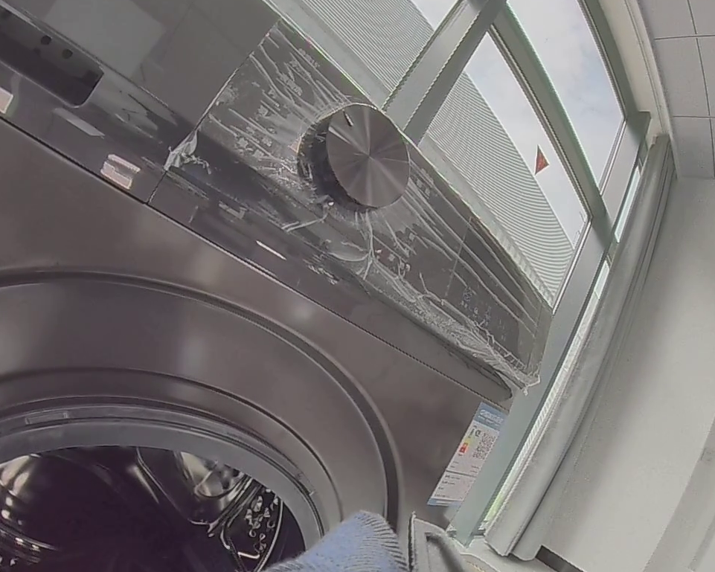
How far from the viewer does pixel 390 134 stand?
8.60 inches

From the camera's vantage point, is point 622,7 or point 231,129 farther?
point 622,7

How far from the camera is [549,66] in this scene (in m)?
1.493

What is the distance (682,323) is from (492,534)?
1.695 metres

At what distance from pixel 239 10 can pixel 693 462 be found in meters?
2.587

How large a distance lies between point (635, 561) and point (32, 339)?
2.624 meters

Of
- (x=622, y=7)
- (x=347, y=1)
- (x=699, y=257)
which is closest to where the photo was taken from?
(x=347, y=1)

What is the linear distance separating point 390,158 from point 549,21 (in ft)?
6.053

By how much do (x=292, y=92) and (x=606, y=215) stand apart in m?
2.389

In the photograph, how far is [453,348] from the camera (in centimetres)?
29.0

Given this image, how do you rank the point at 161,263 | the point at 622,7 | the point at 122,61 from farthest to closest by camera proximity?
the point at 622,7 → the point at 161,263 → the point at 122,61

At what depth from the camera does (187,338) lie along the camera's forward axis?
19.1cm

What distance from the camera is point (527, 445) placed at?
1884mm

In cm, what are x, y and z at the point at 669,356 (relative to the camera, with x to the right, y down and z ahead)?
(185.3, 39.0, 184.3)

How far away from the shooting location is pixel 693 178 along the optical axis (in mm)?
2135

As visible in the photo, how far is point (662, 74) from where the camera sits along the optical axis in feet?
5.551

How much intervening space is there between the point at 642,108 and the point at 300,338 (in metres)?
2.857

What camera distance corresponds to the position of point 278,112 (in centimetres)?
18.6

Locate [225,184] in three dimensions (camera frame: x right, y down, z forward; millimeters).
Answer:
(-63, -48, 177)

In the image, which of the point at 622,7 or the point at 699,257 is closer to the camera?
the point at 622,7

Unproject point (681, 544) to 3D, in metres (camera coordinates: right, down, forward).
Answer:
(1.864, 1.471, 1.475)

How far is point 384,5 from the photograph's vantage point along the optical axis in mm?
1061

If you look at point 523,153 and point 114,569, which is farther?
point 523,153
